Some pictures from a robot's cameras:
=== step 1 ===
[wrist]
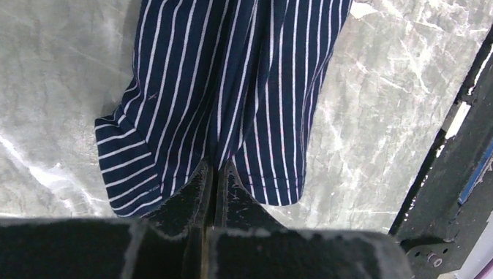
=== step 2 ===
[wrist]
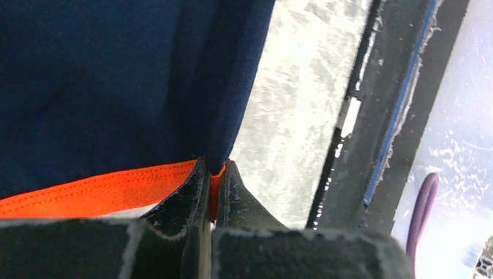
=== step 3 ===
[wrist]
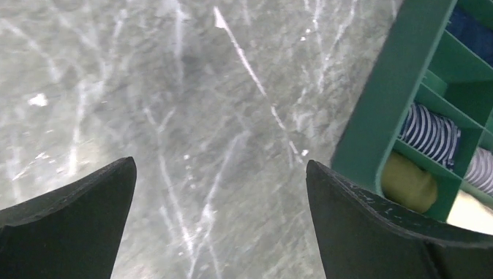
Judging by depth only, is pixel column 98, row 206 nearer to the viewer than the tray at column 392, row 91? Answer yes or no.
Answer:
yes
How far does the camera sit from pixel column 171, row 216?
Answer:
304 millimeters
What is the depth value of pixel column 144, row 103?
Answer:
287 millimeters
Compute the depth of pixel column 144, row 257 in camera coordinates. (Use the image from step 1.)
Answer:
37 millimeters
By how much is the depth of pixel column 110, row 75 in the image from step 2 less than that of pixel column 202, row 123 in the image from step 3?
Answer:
174 millimeters
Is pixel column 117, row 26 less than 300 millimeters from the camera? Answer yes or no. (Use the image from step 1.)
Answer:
yes
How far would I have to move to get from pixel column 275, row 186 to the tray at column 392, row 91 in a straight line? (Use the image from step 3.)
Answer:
150 millimeters
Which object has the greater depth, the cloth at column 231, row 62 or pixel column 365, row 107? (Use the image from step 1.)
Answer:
pixel column 365, row 107
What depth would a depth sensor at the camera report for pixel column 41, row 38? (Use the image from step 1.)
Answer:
125 millimeters
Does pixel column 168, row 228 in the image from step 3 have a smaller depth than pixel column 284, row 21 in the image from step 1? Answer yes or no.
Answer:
no
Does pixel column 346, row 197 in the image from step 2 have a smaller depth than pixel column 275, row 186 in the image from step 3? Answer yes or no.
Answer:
yes
